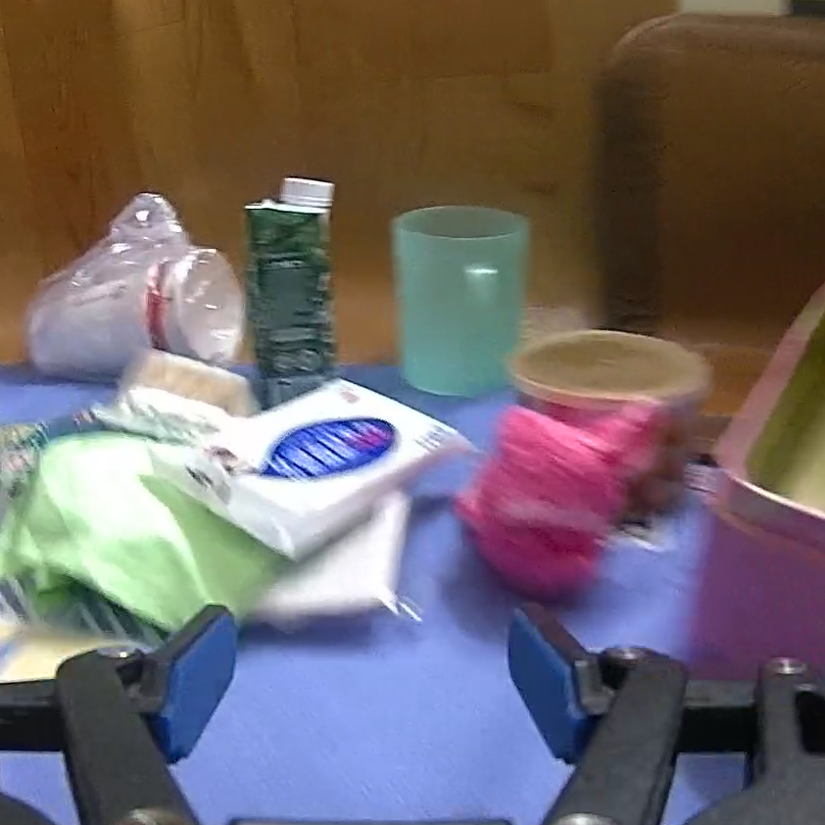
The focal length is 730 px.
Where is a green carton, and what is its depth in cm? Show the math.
Pixel: (290, 287)
Endpoints: (246, 292), (331, 291)
Apparent span = √((331 − 246)² + (292 − 291)²) = 85 px
Physical span ≈ 4.9 cm
Depth = focal length × physical span ÷ apparent span = 730 × 4.9 ÷ 85 = 42.1 cm
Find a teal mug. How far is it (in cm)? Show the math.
Pixel: (461, 296)
Endpoints: (396, 302), (525, 302)
Apparent span = 525 − 396 = 129 px
Physical span ≈ 7.5 cm
Depth = focal length × physical span ÷ apparent span = 730 × 7.5 ÷ 129 = 42.4 cm
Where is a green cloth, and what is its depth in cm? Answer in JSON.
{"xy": [112, 527], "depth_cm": 24.7}
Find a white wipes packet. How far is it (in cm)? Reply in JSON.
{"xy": [317, 459], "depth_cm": 27.1}
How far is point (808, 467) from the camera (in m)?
0.28
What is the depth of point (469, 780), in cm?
17.8
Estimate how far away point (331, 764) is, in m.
0.19
